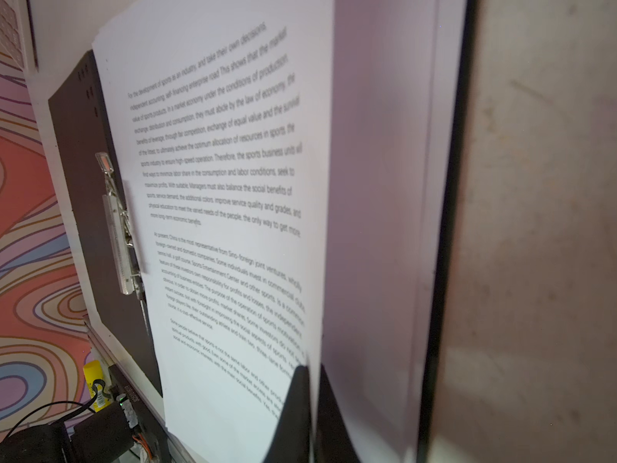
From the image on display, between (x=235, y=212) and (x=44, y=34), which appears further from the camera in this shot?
(x=44, y=34)

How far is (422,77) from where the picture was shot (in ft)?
0.214

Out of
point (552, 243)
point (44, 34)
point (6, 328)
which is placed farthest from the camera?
point (6, 328)

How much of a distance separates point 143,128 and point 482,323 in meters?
0.205

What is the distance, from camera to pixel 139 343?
285 millimetres

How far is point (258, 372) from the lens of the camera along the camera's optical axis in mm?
143

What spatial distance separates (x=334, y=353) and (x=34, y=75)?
1.716ft

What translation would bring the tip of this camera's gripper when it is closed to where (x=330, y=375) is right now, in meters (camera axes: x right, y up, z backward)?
(0.011, -0.006, -0.014)

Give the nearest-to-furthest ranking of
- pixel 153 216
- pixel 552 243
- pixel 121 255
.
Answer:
1. pixel 552 243
2. pixel 153 216
3. pixel 121 255

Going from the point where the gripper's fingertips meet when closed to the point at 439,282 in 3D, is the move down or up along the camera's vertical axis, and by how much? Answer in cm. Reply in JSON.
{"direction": "up", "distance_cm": 3.7}

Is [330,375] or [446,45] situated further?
[330,375]

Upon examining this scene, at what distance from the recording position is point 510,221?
6.1cm

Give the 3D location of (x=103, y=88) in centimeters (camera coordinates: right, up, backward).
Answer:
(-16.1, 10.5, -20.1)

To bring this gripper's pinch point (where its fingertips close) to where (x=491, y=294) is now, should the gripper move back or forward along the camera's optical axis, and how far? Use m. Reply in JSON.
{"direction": "back", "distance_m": 0.028}

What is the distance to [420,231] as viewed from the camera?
74 mm

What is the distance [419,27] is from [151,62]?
149 mm

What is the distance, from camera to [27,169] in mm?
487

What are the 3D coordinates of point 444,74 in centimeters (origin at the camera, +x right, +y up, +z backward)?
(3.3, 3.5, -6.2)

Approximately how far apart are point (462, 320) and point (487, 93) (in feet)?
0.178

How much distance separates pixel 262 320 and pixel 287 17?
11.6cm

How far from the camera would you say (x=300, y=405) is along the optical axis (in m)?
0.072

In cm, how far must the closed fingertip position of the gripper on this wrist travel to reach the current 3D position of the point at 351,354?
2.0

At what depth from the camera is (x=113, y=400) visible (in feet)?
1.297

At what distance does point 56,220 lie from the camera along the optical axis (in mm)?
524

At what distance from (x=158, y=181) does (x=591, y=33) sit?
0.641 feet

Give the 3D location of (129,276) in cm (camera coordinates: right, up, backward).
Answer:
(-16.6, -3.9, -23.9)

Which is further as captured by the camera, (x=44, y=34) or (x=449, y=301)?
(x=44, y=34)
